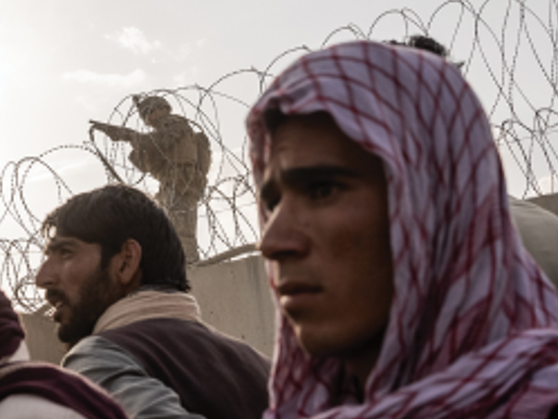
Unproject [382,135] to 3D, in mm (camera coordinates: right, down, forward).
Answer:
(160, -117, 1363)

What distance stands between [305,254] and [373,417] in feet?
0.91

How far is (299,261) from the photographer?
1.39 m

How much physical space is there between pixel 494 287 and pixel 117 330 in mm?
1614

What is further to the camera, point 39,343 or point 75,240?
point 39,343

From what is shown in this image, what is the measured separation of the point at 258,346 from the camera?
6102mm

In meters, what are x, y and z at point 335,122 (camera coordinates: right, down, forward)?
(0.09, -0.14, 1.43)

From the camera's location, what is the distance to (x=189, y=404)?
2.51 meters

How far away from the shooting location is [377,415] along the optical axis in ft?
4.03

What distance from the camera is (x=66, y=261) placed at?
3.02 m

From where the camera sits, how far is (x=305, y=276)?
138 centimetres

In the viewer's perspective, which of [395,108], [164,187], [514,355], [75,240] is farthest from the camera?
[164,187]

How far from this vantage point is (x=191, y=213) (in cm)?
641

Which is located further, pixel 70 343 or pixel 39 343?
pixel 39 343

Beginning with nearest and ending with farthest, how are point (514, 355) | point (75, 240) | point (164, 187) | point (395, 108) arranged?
point (514, 355), point (395, 108), point (75, 240), point (164, 187)

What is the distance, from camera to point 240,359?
2743 millimetres

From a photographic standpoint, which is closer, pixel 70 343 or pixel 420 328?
pixel 420 328

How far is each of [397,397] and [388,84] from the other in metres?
0.52

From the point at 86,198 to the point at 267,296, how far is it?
3276 mm

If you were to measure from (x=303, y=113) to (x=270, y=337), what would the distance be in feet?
15.8

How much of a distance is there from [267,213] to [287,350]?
0.25 meters

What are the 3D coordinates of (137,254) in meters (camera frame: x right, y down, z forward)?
(-0.50, 0.16, 3.03)

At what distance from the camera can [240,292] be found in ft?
20.8
